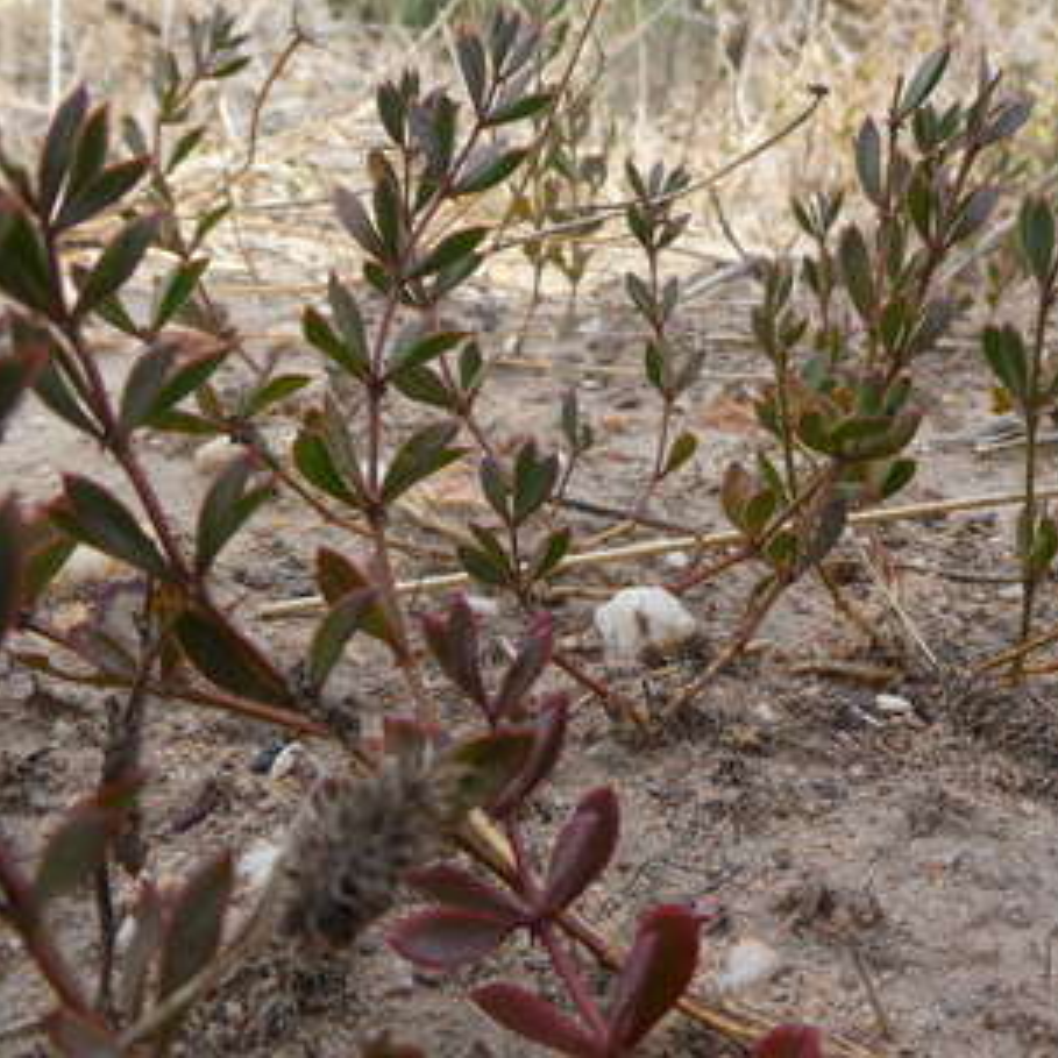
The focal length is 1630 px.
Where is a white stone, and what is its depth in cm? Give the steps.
Position in the image: (644, 623)
Edge pixels: (595, 626), (696, 619)
Size in pixels = sqrt((696 - 595)**2 + (626 - 619)**2) = 101 px
True size ~ 1.5 cm
Distance from the camera = focal length * true size / size in pixels = 1630 * 1.5 / 101 = 24.2 cm
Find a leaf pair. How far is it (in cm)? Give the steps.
Position in the image: (497, 909)
Edge pixels: (403, 954), (616, 829)
Size in pixels = sqrt((616 - 403)**2 + (954 - 829)**2) = 247 px
True size ~ 2.3 cm
Distance from the camera = focal length * true size / size in pixels = 1630 * 2.3 / 247 = 15.2 cm
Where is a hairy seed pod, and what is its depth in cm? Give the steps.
Position in the image: (357, 850)
Edge pixels: (288, 934), (424, 769)
Size in pixels = sqrt((424 - 288)**2 + (934 - 769)**2) = 214 px
True size ~ 1.5 cm
Distance from the camera = focal length * true size / size in pixels = 1630 * 1.5 / 214 = 11.4 cm
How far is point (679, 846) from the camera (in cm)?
19.4
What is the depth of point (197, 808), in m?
0.196
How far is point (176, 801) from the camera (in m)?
0.198
